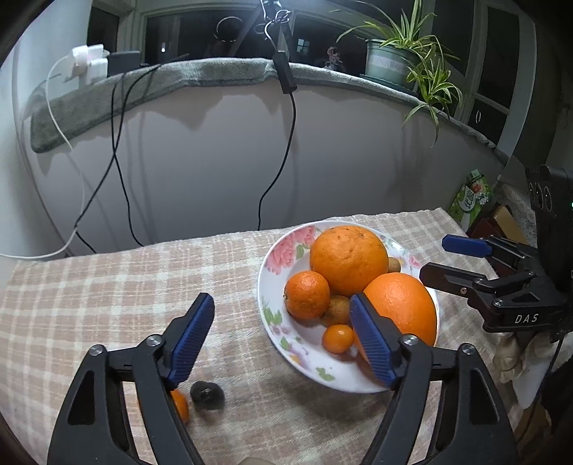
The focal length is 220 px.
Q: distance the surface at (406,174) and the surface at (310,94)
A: The surface at (310,94) lies at a distance from the surface at (406,174) of about 32.4 centimetres.
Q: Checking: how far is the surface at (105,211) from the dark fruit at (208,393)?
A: The segment joining the surface at (105,211) and the dark fruit at (208,393) has a length of 37.1 centimetres.
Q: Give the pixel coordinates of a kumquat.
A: (337,338)
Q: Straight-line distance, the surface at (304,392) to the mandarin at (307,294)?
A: The actual distance between the surface at (304,392) and the mandarin at (307,294) is close to 7.9 centimetres.
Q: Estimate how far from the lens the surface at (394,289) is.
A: The z-distance from the camera to the surface at (394,289) is 13.0 centimetres.
